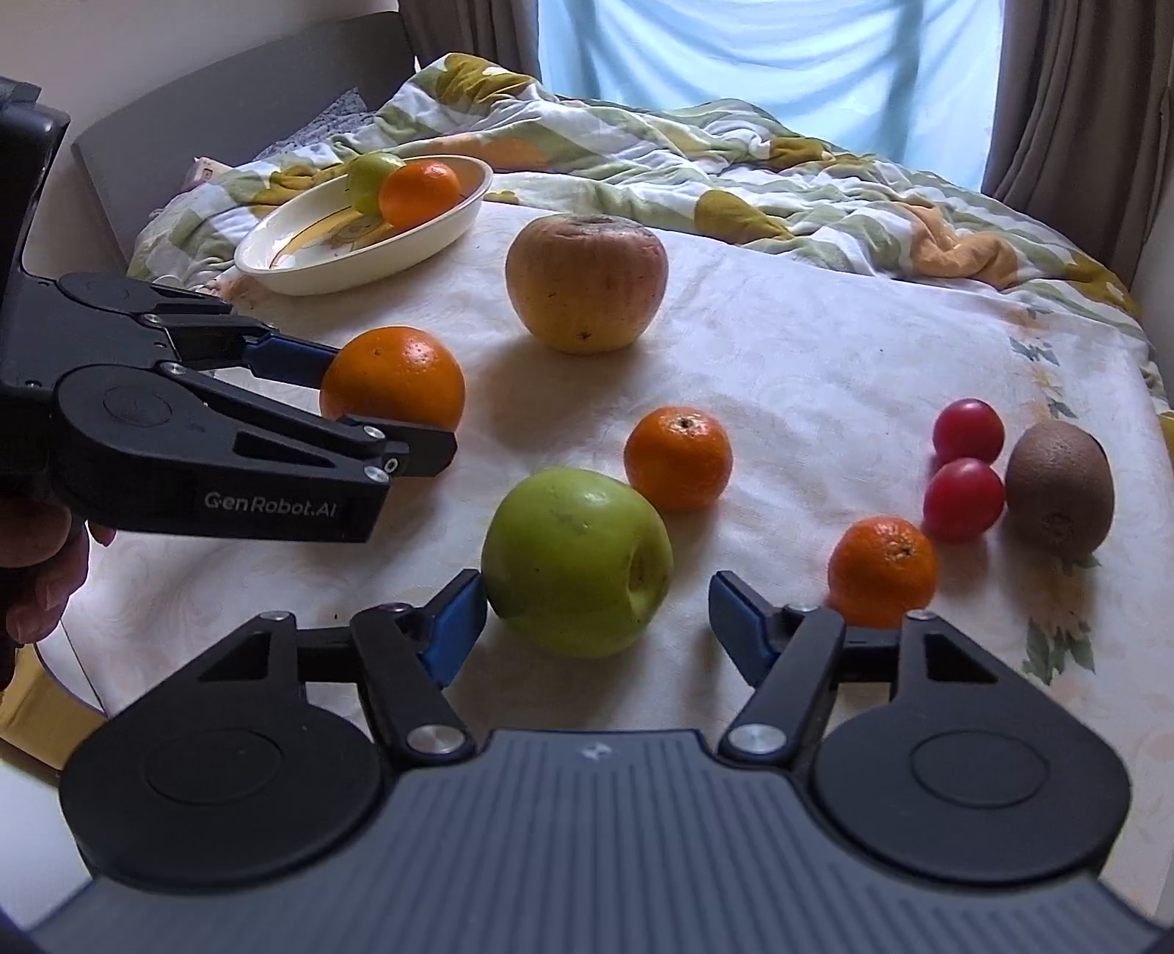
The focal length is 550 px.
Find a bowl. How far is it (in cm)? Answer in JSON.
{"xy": [312, 246], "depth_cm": 35.5}
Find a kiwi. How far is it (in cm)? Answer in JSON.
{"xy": [1057, 478], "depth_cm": 14.0}
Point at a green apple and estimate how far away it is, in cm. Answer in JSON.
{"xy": [577, 555], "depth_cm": 11.3}
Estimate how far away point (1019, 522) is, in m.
0.15
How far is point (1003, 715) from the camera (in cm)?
5.0
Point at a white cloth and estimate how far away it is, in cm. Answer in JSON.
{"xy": [829, 376], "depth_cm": 22.6}
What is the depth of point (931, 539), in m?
0.17
